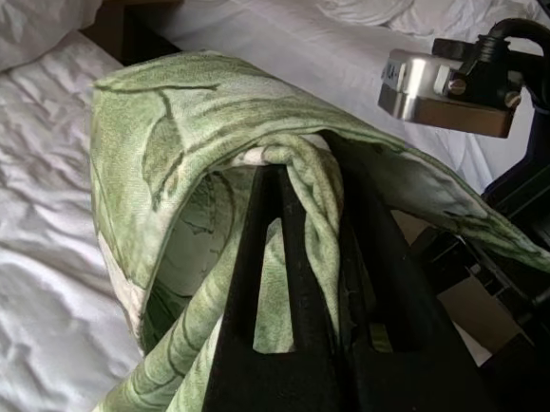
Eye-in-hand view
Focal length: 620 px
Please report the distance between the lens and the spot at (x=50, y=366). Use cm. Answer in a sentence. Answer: From the lens, the spot at (x=50, y=366) is about 57 centimetres away.
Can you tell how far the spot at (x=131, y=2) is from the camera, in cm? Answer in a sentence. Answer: The estimated depth of the spot at (x=131, y=2) from the camera is 167 centimetres.
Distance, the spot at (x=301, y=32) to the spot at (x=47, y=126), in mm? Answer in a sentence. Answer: In the real scene, the spot at (x=301, y=32) and the spot at (x=47, y=126) are separated by 830 millimetres, point to point.
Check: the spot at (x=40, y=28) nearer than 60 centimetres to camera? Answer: no
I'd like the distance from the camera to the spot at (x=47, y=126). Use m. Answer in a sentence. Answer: From the viewpoint of this photo, the spot at (x=47, y=126) is 0.89 metres away.
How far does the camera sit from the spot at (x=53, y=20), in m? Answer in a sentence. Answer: Measured from the camera, the spot at (x=53, y=20) is 1.06 metres away.
